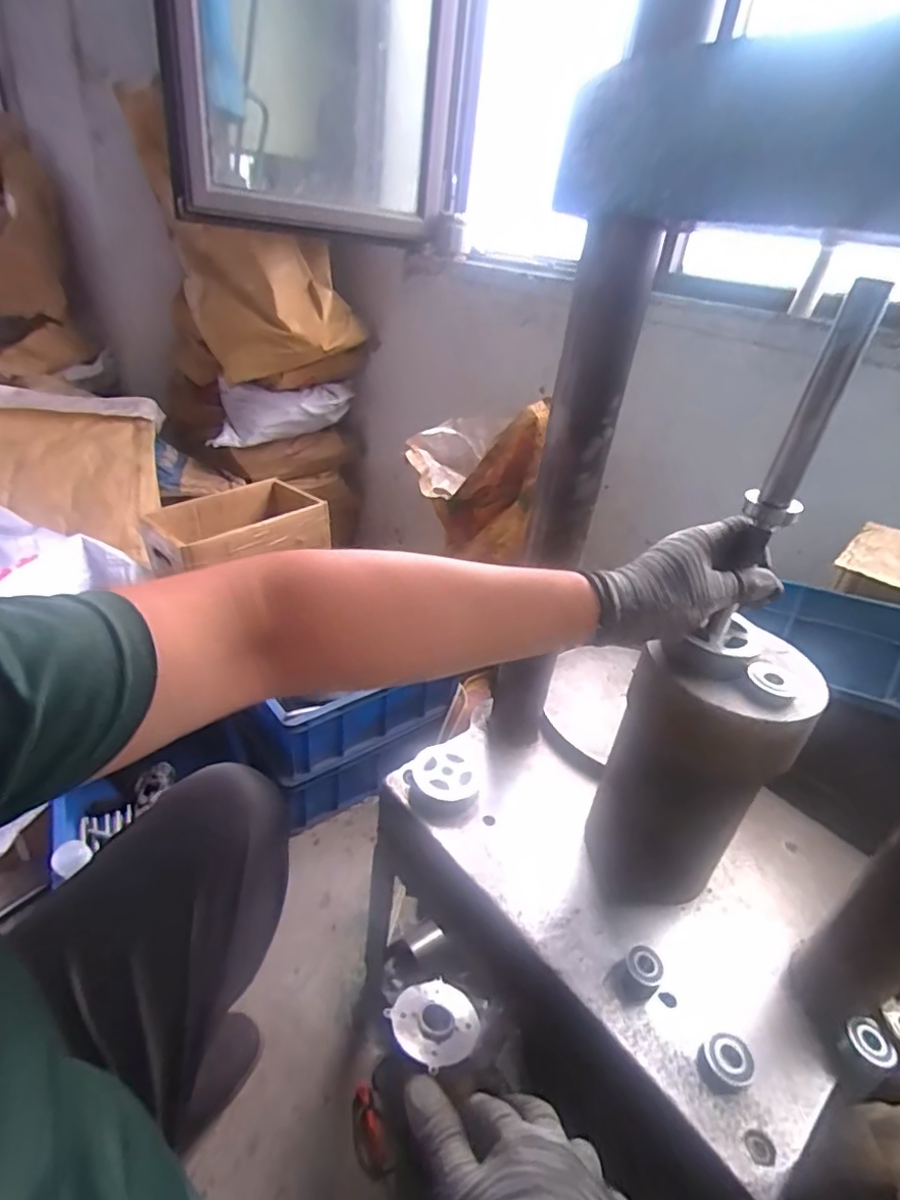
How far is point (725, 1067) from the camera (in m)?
0.462
